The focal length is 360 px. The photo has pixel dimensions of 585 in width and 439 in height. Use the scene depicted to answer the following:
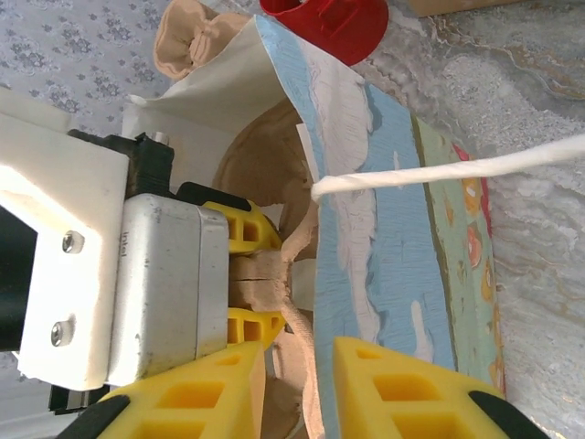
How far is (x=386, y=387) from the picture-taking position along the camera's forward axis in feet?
0.234

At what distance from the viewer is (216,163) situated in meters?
0.206

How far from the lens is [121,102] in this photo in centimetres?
72.9

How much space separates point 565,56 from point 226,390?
366mm

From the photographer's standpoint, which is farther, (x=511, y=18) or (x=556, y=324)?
(x=511, y=18)

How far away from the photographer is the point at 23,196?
0.248ft

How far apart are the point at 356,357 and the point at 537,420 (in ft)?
0.951

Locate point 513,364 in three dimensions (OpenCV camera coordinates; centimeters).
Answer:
(17.9, 11.8, 28.8)

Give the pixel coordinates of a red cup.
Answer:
[329, 23]

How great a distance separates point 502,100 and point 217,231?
0.326m

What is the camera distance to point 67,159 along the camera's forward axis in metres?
0.074

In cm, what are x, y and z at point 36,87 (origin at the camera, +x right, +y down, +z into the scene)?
(-45.3, -23.3, 62.2)

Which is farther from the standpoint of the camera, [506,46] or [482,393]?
[506,46]

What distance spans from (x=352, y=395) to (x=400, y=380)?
1.2cm

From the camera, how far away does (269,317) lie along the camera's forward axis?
6.64 inches

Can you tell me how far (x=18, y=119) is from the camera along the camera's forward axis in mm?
68

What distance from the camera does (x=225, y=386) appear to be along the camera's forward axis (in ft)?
0.221

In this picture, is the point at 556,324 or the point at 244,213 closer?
the point at 244,213
